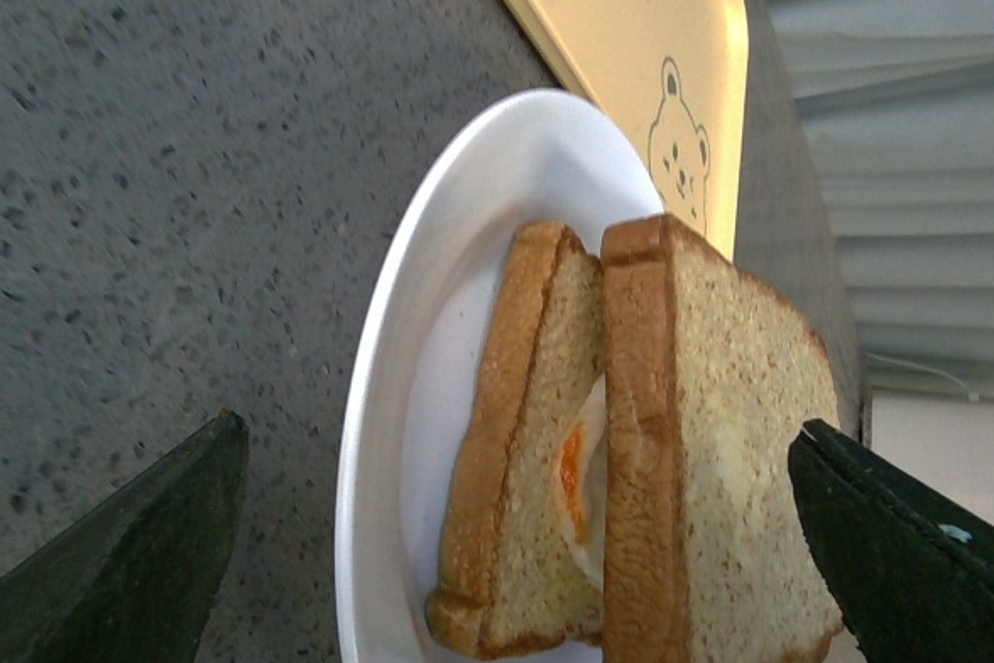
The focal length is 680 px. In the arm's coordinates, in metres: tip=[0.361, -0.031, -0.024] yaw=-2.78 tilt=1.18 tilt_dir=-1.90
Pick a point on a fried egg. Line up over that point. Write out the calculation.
Fried egg: at (577, 481)
Going straight down, the gripper lands at: (361, 438)
Gap right in the image ≈ 0.092 m
Gap up in the image ≈ -0.007 m
Image right, in the arm's axes = (cos(yaw), sin(yaw)) = (cos(-2.78), sin(-2.78)) = (-0.935, -0.354)
Image up, in the arm's axes = (-sin(yaw), cos(yaw)) = (0.354, -0.935)
Move = gap right · image right + gap up · image up = 0.092 · (-0.935, -0.354) + (-0.007) · (0.354, -0.935) = (-0.088, -0.026) m
New position = tip + move = (0.361, -0.031) + (-0.088, -0.026) = (0.273, -0.057) m
Distance to move = √((-0.088)² + (-0.026)²) = 0.092 m
Lined up before moving (within 0.02 m)? 0.092 ≥ 0.02, so no
